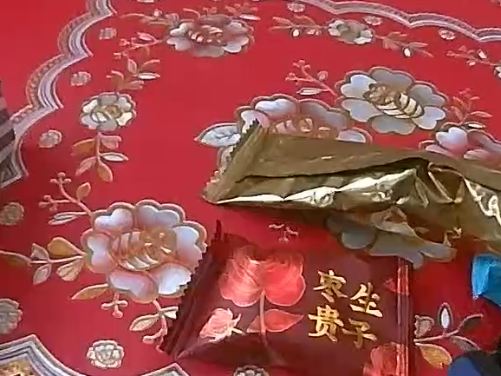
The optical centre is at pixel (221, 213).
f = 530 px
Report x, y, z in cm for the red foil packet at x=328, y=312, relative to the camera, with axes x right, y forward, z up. (3.5, 16.4, -3.4)
